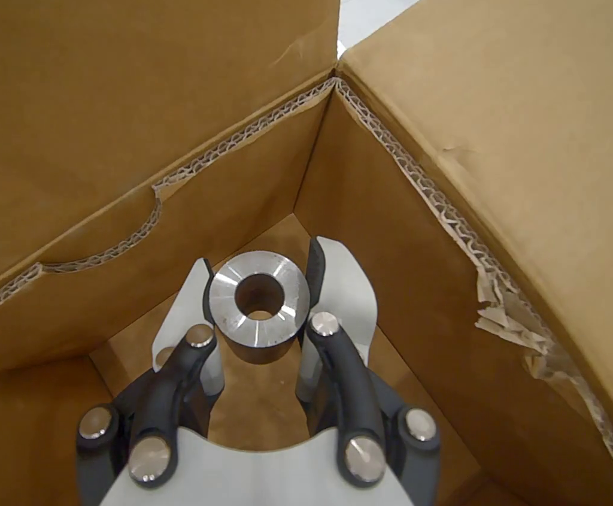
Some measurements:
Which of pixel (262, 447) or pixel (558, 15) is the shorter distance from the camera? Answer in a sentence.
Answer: It's pixel (558, 15).
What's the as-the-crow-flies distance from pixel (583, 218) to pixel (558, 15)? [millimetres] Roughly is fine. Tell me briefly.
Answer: Just about 90 mm.
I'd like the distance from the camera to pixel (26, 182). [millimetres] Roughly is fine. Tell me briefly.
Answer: Close to 80 mm.
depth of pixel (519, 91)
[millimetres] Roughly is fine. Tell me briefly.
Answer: 120 mm or so.
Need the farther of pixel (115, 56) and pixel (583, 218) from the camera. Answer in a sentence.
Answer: My answer is pixel (583, 218).
